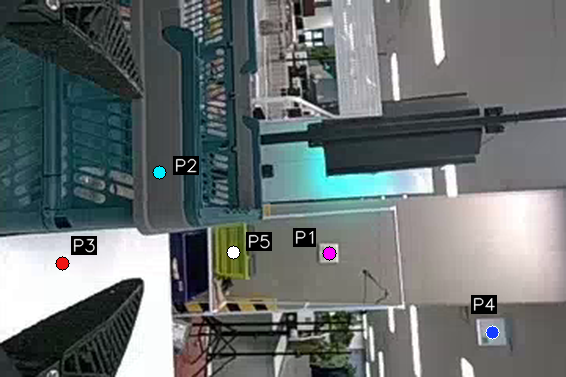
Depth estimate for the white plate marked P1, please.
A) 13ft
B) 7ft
B

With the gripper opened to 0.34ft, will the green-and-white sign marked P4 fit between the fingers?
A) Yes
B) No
B

